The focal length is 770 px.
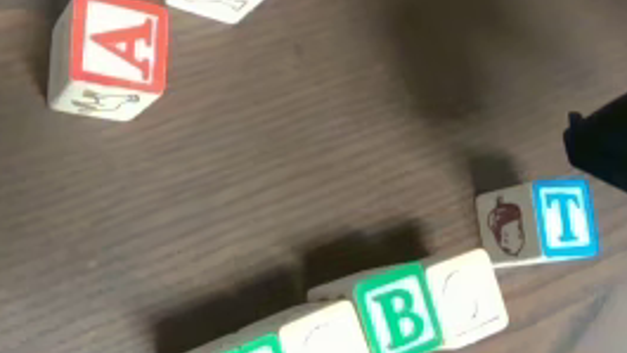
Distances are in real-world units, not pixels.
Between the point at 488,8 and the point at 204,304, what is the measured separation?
0.633 feet

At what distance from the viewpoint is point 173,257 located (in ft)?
0.84

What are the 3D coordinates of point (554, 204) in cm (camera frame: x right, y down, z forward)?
(9.0, 1.1, 31.1)

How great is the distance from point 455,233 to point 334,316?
9.3cm

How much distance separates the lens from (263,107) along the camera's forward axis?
289mm

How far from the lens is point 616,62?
0.40 m

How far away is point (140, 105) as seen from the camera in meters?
0.24

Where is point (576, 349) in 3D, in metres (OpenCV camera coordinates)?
(0.110, 0.074, 0.348)

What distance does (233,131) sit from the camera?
280 millimetres

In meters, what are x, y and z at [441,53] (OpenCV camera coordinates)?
(0.052, -0.052, 0.342)

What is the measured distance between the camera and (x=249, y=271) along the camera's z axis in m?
0.27

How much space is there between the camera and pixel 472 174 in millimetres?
337

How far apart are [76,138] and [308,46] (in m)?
0.10

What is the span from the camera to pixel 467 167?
336 mm

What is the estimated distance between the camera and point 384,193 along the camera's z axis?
1.019ft
